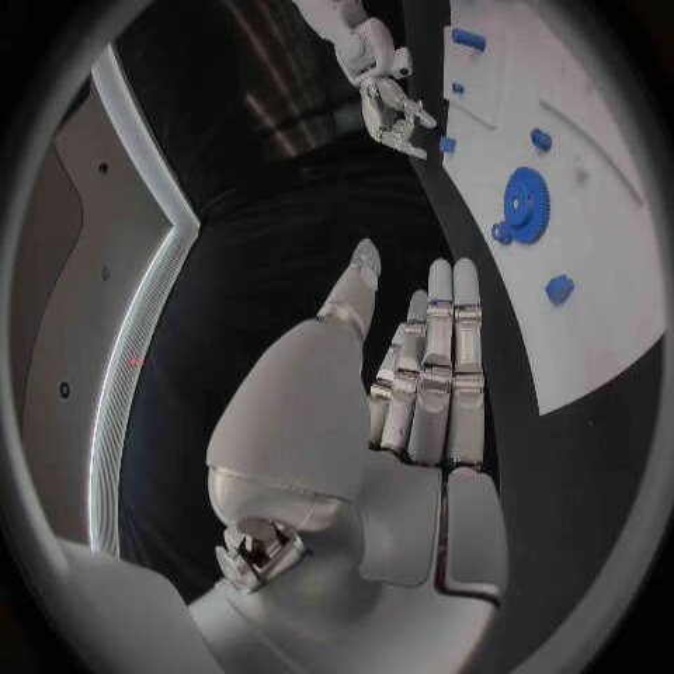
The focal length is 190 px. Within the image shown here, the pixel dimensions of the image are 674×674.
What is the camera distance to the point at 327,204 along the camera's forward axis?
1.099 meters

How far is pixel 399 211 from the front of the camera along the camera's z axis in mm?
946

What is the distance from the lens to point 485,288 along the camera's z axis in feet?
0.759

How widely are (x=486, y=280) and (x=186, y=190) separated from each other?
1.835 m

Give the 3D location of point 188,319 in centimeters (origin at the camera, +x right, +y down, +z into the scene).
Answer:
(-91.1, -8.1, 93.4)

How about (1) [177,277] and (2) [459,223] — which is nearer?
(2) [459,223]

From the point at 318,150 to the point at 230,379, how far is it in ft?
4.340

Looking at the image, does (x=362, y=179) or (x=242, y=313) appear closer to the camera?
(x=242, y=313)

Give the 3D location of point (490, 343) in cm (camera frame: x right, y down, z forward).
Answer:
(22.0, 0.8, 22.4)

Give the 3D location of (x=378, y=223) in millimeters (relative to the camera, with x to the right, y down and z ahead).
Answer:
(208, -478, 931)

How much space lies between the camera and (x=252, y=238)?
1.126 m

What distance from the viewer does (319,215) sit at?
1.065 meters

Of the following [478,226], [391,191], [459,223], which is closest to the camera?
[478,226]

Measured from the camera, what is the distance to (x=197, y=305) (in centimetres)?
96.5

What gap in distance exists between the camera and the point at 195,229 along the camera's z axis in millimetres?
1194

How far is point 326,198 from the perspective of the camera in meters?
1.132

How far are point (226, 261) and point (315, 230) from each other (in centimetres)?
60.8

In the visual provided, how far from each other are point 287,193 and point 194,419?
4.442 feet

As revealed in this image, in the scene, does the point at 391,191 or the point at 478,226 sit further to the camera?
the point at 391,191

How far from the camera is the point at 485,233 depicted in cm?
20.6

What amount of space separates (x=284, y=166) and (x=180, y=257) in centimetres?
97.6

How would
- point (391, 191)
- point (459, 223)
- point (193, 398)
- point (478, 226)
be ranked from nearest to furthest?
1. point (478, 226)
2. point (459, 223)
3. point (193, 398)
4. point (391, 191)

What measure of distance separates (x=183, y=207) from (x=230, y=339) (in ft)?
3.493
